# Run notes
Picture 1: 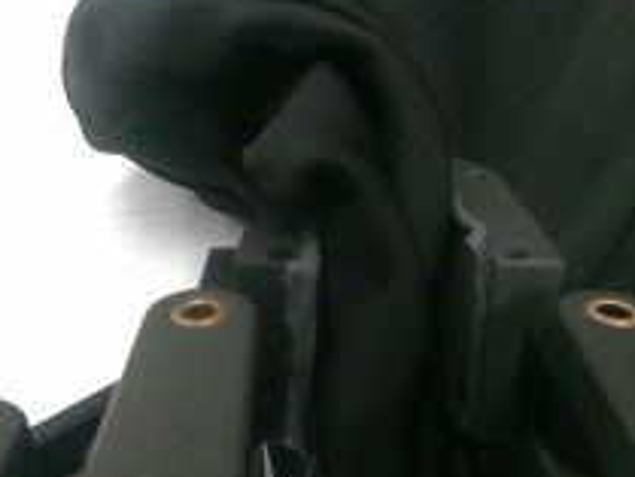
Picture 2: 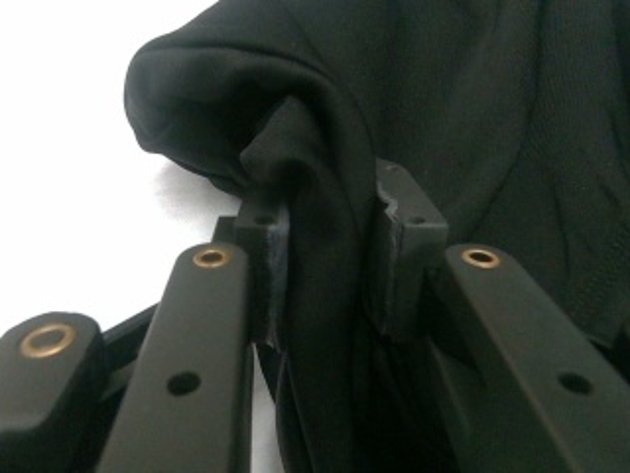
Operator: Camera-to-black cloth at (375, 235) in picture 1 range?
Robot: 9.0 cm
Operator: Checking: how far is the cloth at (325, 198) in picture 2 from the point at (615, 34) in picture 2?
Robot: 18.1 cm
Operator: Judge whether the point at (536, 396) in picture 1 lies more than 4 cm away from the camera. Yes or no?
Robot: yes
